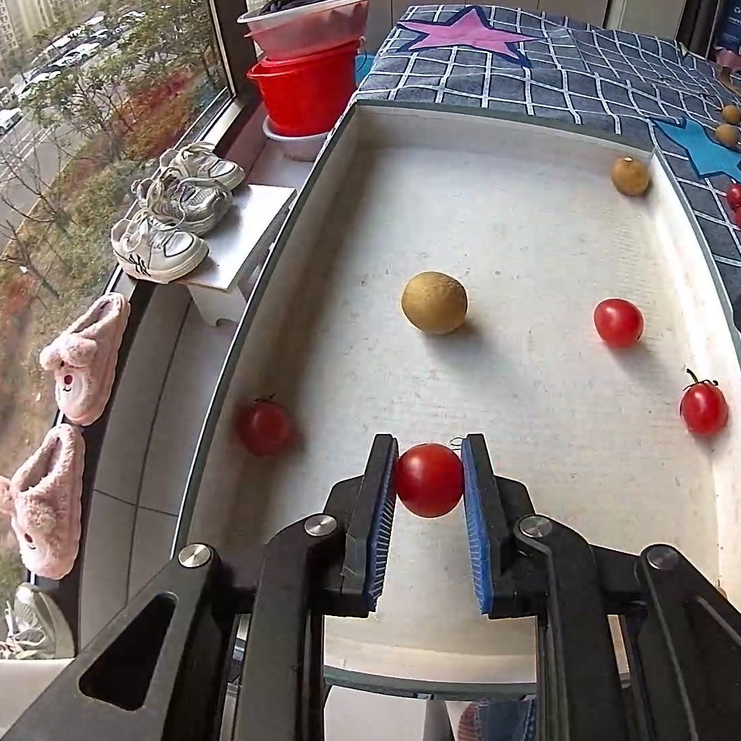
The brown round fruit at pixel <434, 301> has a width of 3 cm.
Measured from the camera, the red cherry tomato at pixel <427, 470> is 11 cm away.
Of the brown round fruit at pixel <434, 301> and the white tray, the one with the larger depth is the white tray.
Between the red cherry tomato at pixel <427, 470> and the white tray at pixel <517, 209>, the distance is 17 cm.
